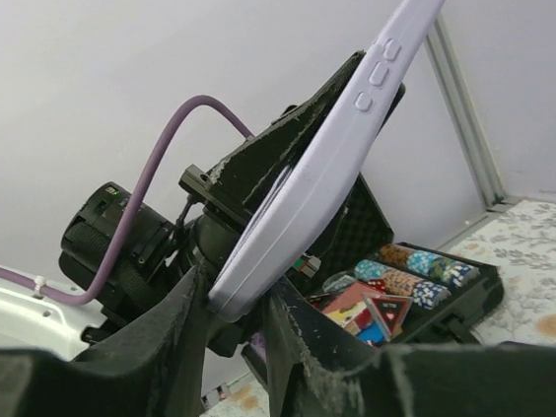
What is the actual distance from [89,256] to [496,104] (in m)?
0.746

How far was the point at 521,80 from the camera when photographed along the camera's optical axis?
714 millimetres

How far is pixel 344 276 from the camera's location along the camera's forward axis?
697 mm

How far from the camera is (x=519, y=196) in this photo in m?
0.845

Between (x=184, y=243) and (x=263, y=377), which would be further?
(x=263, y=377)

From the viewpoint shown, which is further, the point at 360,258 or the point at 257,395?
the point at 360,258

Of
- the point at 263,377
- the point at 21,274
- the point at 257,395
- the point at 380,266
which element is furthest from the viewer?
the point at 380,266

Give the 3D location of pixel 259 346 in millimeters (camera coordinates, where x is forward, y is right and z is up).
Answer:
(619, -28, -203)

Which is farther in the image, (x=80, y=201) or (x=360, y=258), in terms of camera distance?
(x=360, y=258)

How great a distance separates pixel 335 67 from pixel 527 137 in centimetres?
34.3

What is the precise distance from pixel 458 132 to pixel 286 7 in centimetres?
40.4

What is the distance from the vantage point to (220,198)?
19.5 cm

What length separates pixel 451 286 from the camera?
579 mm

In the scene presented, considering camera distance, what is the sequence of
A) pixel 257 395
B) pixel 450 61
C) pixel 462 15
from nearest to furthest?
1. pixel 257 395
2. pixel 462 15
3. pixel 450 61

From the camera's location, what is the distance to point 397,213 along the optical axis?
2.742 feet

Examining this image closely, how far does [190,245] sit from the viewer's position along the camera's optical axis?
0.248 meters

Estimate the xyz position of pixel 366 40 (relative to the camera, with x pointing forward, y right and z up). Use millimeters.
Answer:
(771, 152, 292)

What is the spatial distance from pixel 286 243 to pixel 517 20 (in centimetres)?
71.7

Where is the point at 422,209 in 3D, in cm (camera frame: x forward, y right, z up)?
(85.3, 27.6, -0.3)

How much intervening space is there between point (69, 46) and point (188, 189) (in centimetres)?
54.1

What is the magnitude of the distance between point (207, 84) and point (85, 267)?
0.486 meters

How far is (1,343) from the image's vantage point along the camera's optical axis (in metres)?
0.299

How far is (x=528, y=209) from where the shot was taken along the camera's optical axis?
0.770 m
